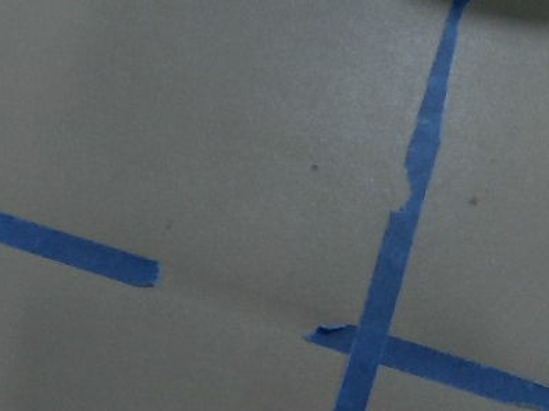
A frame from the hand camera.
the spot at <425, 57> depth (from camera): 9.1 inches
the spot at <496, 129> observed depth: 8.9 inches
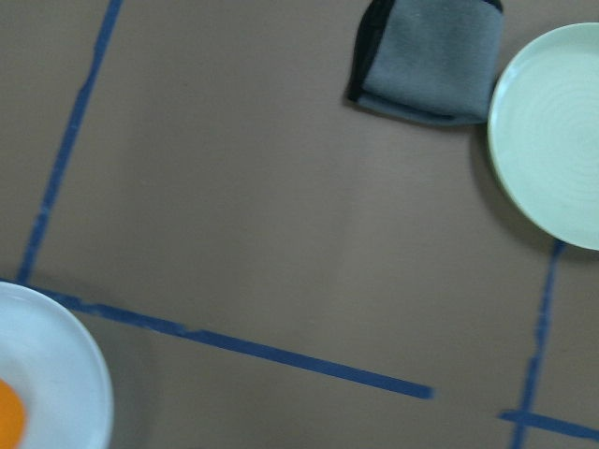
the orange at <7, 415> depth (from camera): 12.0 inches
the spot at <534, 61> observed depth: 14.3 inches
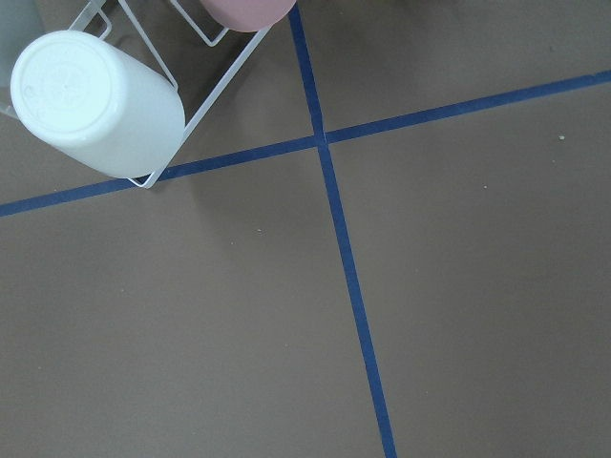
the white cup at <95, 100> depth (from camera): 8.7 inches
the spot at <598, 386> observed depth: 14.7 inches
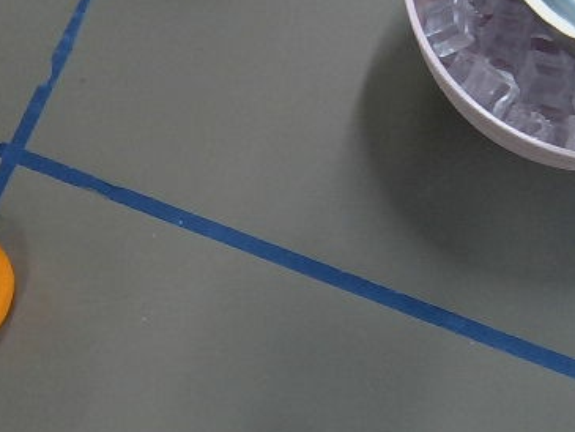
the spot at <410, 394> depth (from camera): 15.3 inches
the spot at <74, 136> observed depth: 17.7 inches
